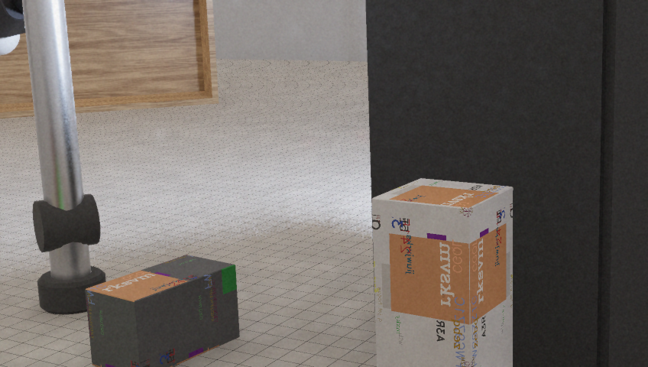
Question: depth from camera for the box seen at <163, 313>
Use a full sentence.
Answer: Along the camera's viewing axis, the box seen at <163, 313> is 3.0 feet out.

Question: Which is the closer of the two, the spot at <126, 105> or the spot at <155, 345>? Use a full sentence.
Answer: Between the spot at <126, 105> and the spot at <155, 345>, the lens is nearest to the spot at <155, 345>.

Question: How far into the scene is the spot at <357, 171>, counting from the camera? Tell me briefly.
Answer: The spot at <357, 171> sits 5.8 feet from the camera.

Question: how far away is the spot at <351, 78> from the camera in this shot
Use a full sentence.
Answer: The distance between the camera and the spot at <351, 78> comes out to 10.5 feet.

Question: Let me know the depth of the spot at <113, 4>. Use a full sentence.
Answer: The camera is separated from the spot at <113, 4> by 9.2 feet.

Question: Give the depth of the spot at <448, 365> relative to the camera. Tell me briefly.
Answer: The spot at <448, 365> sits 2.3 feet from the camera.

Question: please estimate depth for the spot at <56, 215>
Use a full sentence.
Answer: Seen from the camera, the spot at <56, 215> lies at a depth of 3.5 feet.

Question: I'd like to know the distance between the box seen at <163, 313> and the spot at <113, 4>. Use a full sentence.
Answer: The vector from the box seen at <163, 313> to the spot at <113, 4> has a length of 6.6 feet.

